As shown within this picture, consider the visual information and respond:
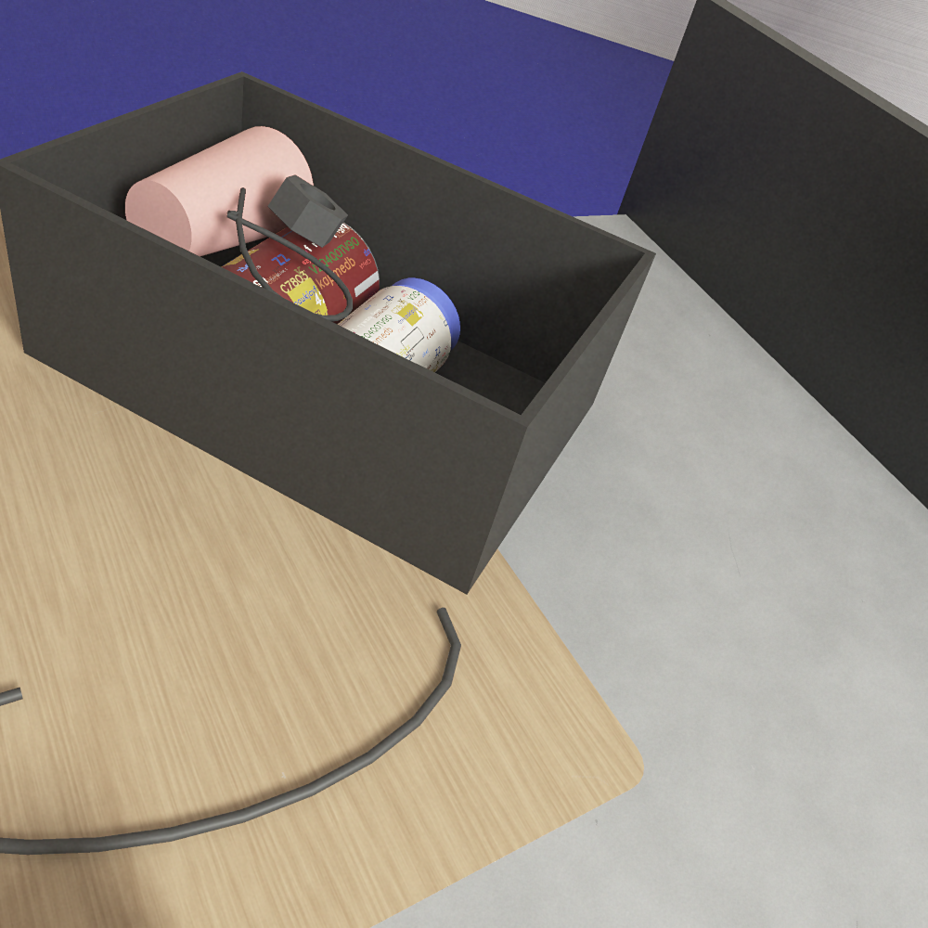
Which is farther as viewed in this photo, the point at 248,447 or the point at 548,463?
the point at 548,463

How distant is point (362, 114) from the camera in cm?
247.6

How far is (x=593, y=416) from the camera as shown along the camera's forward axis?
1.923 ft

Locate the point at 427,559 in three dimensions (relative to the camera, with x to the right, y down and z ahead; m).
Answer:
(-0.019, 0.050, 0.450)

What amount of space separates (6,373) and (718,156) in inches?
21.88

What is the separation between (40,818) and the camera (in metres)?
0.330

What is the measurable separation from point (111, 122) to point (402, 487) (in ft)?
0.884

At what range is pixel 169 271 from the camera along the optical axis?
0.416m

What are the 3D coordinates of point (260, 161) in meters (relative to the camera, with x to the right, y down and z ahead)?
(-0.123, -0.183, 0.521)

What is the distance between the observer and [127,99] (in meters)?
2.227

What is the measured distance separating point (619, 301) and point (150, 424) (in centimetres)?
27.2

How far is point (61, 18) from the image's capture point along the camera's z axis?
8.205ft

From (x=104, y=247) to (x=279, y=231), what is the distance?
136 millimetres

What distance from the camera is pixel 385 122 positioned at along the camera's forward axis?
2.475 metres

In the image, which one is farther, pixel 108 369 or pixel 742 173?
pixel 742 173

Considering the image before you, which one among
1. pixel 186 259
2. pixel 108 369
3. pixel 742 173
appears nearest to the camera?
pixel 186 259

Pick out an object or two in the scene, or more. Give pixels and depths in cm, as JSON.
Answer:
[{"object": "cup", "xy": [213, 190], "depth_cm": 49.0}]

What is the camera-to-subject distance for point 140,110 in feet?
1.642
